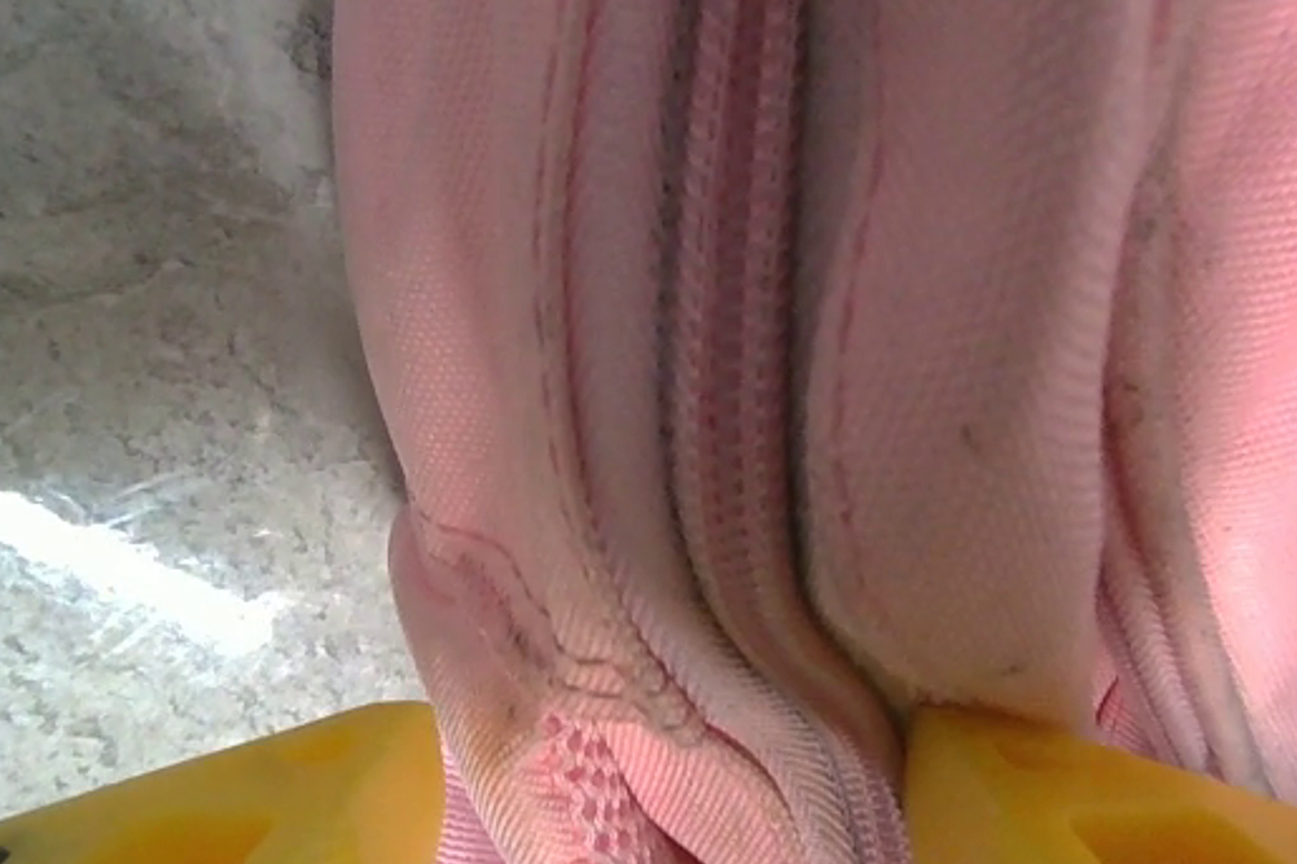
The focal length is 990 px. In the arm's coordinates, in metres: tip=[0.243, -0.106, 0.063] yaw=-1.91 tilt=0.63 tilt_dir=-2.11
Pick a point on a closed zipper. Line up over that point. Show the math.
Closed zipper: at (724, 283)
Going straight down, the gripper lands at: (662, 749)
Gap right in the picture ≈ 0.010 m
Gap up in the picture ≈ 0.044 m
Picture right, in the arm's axes = (cos(yaw), sin(yaw)) = (cos(-1.91), sin(-1.91)) = (-0.333, -0.943)
Picture up, in the arm's axes = (-sin(yaw), cos(yaw)) = (0.943, -0.333)
Move = gap right * picture right + gap up * picture up = 0.010 * (-0.333, -0.943) + 0.044 * (0.943, -0.333) = (0.038, -0.024) m
Goal = tip + move = (0.243, -0.106) + (0.038, -0.024) = (0.281, -0.130) m
Length of the move = sqrt(0.038^2 + (-0.024)^2) = 0.045 m
Already lined up (within 0.02 m)? 0.045 >= 0.02, so no
